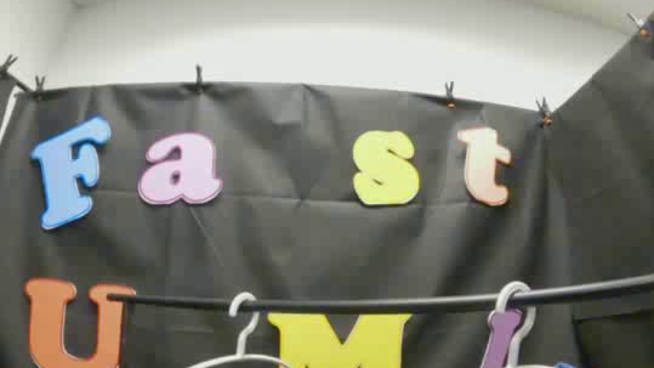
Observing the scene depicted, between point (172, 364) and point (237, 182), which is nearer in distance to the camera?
point (172, 364)

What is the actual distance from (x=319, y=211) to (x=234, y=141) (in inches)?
11.44

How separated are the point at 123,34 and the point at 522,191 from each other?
2.075 m

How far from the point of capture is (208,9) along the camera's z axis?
192.5cm

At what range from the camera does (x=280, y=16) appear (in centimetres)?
192.2

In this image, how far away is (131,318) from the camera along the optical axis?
729mm

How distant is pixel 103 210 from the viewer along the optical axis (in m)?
0.834

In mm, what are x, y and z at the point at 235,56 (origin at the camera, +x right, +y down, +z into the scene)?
(-409, -708, 1748)

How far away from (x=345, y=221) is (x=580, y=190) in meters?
0.664

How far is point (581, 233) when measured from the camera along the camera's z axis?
852 millimetres

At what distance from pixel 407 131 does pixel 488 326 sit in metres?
0.591

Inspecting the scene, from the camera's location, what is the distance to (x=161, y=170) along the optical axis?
88.6 centimetres

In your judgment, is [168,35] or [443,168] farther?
[168,35]

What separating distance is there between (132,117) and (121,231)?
1.157ft

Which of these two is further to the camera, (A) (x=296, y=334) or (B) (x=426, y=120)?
(B) (x=426, y=120)

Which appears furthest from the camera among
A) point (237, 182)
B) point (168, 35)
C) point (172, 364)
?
point (168, 35)

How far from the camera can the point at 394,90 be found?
108.1cm

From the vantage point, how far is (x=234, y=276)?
0.818 metres

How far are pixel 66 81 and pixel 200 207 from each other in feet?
4.863

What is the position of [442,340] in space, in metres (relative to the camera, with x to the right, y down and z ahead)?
(0.271, 0.379, 0.773)

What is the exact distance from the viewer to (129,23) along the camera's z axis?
1852 millimetres

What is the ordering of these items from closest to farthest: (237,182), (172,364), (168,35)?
(172,364)
(237,182)
(168,35)

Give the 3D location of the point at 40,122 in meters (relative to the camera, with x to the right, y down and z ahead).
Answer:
(-0.799, -0.232, 0.880)
